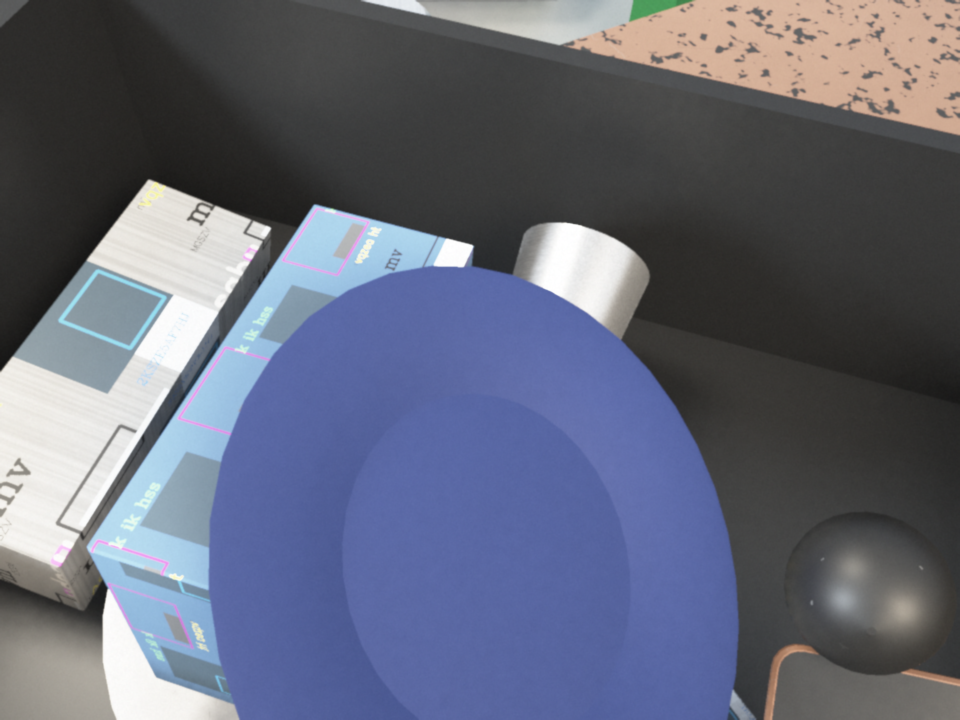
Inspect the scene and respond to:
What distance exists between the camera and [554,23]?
1.90 m

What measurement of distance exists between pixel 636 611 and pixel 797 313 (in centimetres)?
25.4

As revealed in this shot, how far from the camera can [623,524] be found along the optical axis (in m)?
0.32

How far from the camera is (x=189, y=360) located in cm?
43.7

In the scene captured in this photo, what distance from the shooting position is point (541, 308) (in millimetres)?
316

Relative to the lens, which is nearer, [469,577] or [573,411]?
[469,577]

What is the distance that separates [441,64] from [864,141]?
7.93 inches

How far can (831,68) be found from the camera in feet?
2.29

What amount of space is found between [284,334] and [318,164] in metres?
0.24

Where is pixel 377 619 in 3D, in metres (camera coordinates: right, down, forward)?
(-0.029, 0.074, 0.254)

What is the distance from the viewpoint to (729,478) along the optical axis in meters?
0.48

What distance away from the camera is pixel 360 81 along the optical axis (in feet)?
1.52

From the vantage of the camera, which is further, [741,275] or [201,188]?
[201,188]

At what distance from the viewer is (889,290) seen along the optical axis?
1.525 feet

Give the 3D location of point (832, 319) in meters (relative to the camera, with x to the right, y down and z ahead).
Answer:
(0.196, -0.022, 0.494)

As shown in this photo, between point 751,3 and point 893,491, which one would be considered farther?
point 751,3

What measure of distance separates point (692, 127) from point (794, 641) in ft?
0.83
